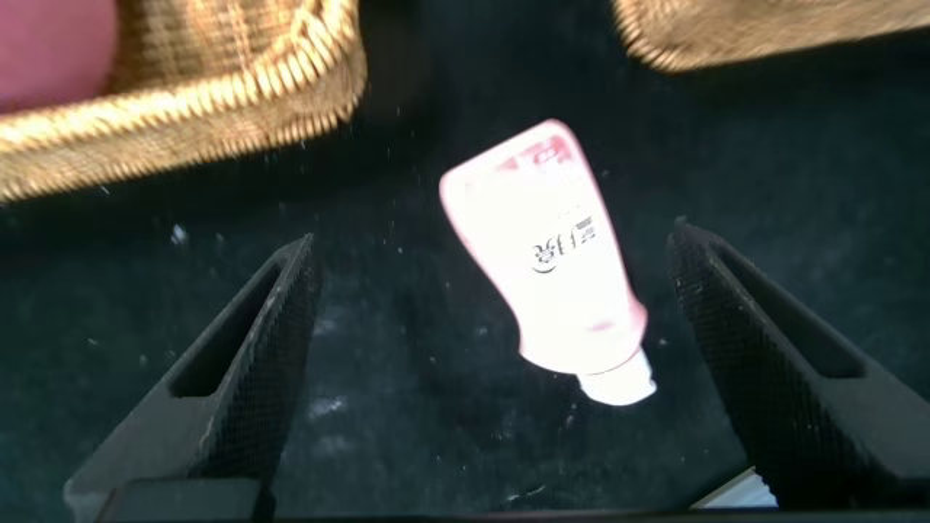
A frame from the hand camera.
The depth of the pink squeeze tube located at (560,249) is 173 millimetres.
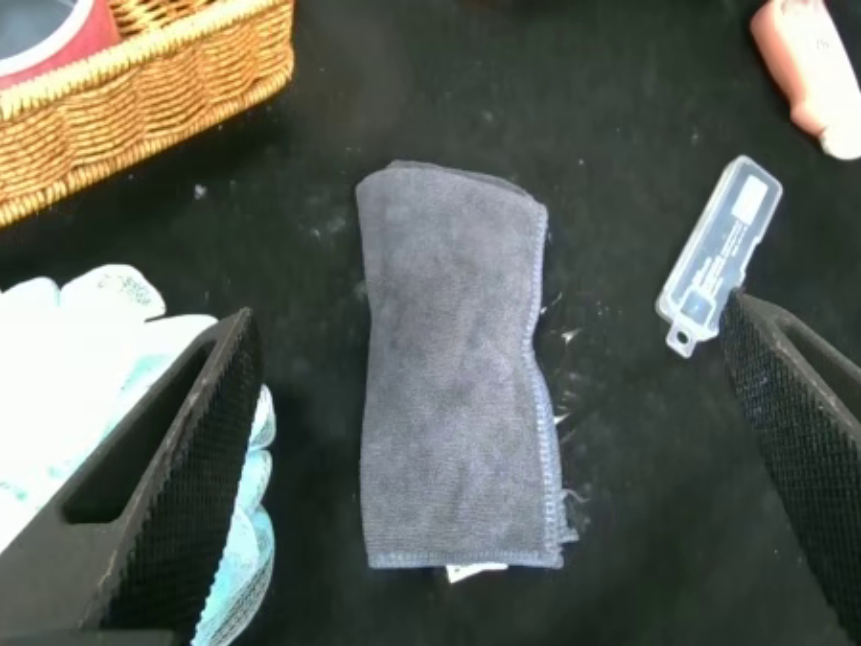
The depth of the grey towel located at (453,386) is 267 millimetres.
